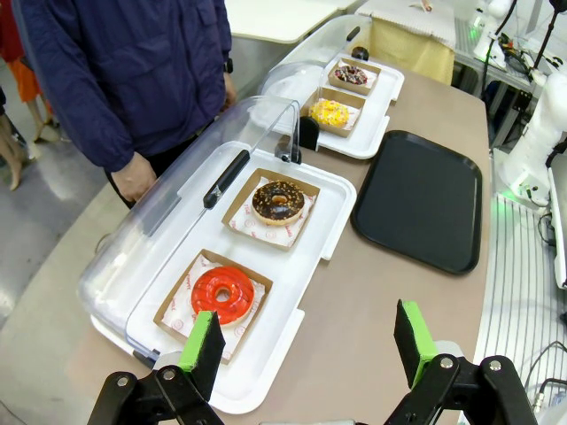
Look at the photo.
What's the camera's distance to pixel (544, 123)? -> Looks like 64.9 cm.
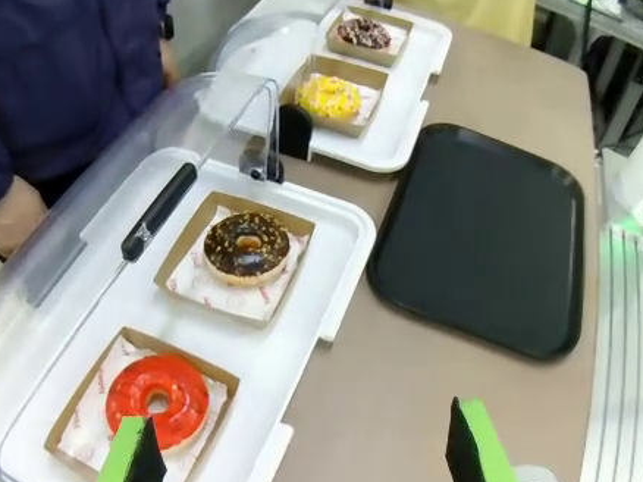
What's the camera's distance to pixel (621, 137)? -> Looks like 177.2 cm.
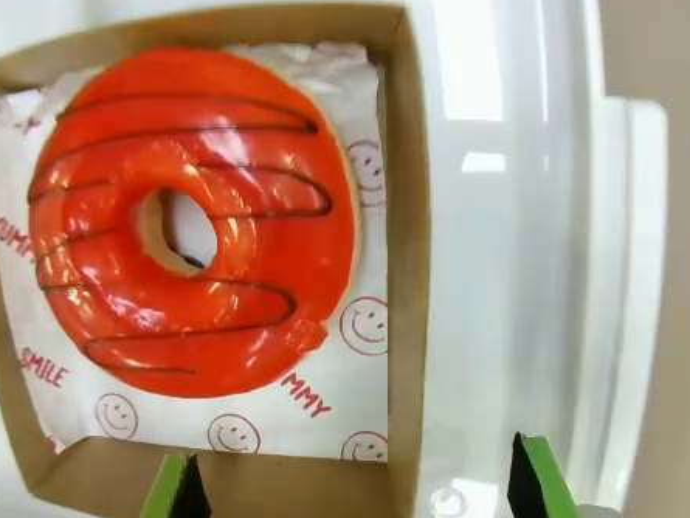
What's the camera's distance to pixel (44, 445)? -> Looks like 17.4 cm.
